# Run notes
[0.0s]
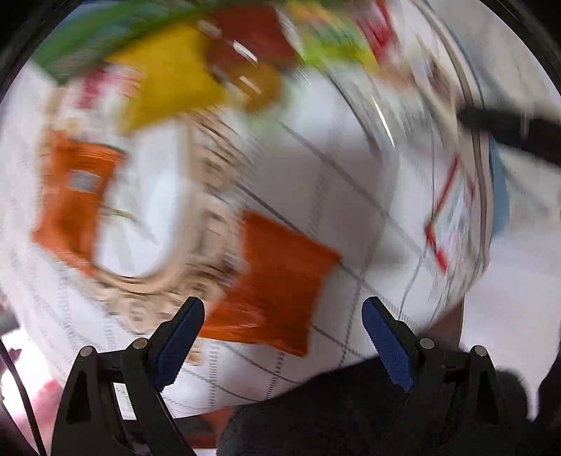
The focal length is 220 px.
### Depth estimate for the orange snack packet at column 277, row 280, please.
About 149 mm.

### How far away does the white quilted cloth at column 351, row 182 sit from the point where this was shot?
About 137 mm.

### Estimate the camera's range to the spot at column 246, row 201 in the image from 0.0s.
About 134 mm.

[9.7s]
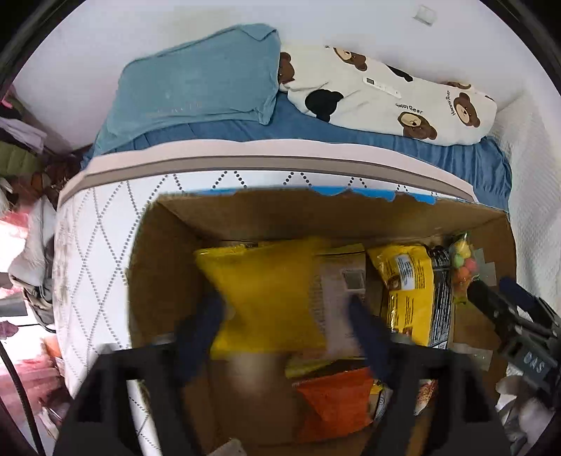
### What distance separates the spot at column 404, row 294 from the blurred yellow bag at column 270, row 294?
About 125 mm.

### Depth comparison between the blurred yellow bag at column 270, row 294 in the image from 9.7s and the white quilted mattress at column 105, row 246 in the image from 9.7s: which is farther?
The white quilted mattress.

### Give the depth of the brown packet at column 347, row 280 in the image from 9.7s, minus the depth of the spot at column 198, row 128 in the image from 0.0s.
54 mm.

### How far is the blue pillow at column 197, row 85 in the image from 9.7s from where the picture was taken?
About 579 mm.

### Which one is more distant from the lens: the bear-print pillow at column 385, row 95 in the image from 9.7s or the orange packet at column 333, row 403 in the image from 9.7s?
The bear-print pillow.

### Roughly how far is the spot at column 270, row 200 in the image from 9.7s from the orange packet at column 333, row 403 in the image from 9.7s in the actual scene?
About 178 mm.

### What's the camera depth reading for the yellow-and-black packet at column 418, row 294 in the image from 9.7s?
About 172 mm.

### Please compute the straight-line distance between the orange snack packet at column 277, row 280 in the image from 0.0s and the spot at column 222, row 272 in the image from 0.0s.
About 38 mm.

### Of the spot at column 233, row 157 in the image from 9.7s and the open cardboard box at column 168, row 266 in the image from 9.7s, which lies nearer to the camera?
The open cardboard box at column 168, row 266 in the image from 9.7s.

